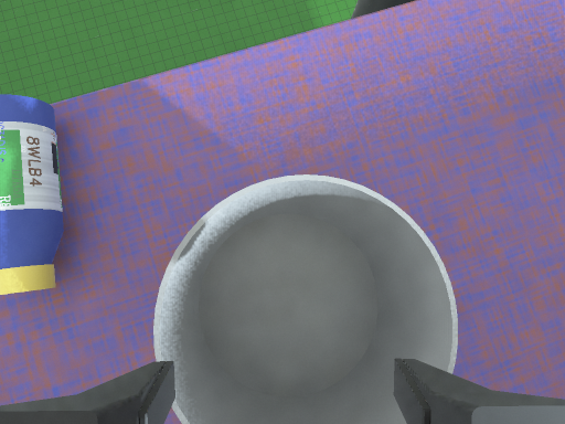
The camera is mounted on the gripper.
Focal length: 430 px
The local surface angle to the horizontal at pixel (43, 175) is 63°.
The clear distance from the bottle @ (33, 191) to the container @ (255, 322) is 7.5 cm.
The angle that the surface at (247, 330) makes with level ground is 0°.
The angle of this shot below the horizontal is 82°.
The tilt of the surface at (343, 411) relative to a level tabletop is 88°.
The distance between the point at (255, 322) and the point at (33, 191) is 14.4 cm.
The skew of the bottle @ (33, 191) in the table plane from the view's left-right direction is 82°.
